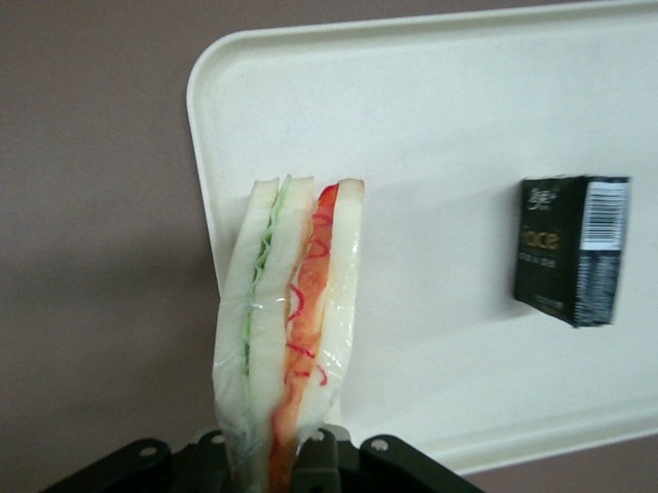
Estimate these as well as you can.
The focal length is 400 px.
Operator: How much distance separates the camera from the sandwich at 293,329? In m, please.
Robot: 0.12 m
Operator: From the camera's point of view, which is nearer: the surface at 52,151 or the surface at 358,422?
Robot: the surface at 52,151
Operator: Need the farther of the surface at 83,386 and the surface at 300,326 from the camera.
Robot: the surface at 83,386
